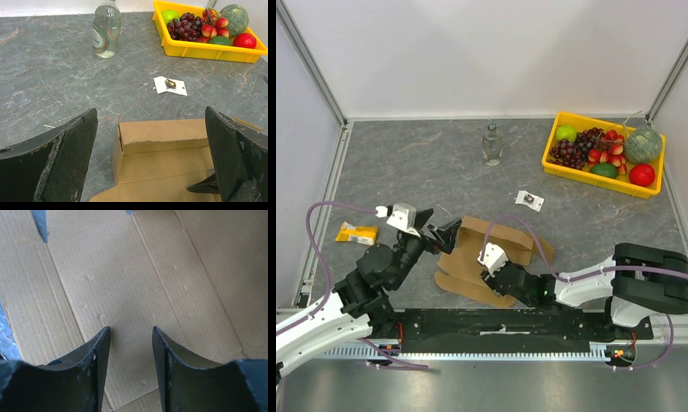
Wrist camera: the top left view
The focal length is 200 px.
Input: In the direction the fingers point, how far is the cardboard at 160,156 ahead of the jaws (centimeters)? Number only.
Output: 6.6
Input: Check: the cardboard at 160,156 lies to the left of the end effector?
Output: no
